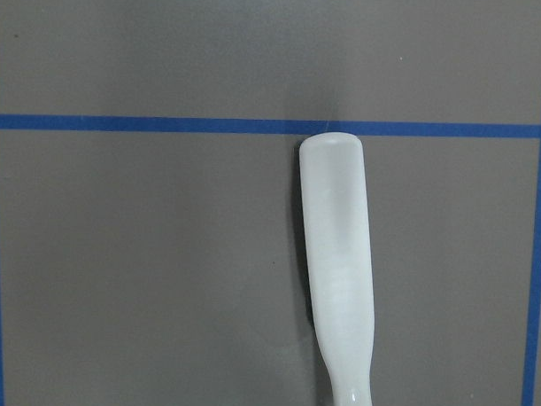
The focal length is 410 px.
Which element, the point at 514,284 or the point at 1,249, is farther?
the point at 514,284

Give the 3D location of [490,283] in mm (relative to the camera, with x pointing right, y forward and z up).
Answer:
(169, 313, -62)

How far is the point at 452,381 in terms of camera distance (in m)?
0.32

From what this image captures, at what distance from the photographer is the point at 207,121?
288mm

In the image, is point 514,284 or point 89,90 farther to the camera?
point 514,284

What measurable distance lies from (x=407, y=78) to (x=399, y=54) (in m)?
0.02

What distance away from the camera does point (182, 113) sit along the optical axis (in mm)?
286

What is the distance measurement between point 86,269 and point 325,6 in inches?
9.85

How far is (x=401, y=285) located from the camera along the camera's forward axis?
1.011 ft

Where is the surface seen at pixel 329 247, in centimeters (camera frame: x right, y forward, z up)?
(4.0, 27.8, -3.0)

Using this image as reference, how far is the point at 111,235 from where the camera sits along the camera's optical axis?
291 mm

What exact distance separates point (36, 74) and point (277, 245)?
20.2cm

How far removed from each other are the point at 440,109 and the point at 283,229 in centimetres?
14.4

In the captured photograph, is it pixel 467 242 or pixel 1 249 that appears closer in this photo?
pixel 1 249

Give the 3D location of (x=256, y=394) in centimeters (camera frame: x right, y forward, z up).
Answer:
(-1.1, 30.9, -14.5)

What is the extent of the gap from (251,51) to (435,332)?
250mm

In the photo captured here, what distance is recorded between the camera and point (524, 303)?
0.32m

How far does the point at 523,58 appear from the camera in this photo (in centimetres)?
29.8

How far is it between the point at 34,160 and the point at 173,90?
107 millimetres

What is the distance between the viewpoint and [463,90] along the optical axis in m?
0.30

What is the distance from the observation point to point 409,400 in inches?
12.48
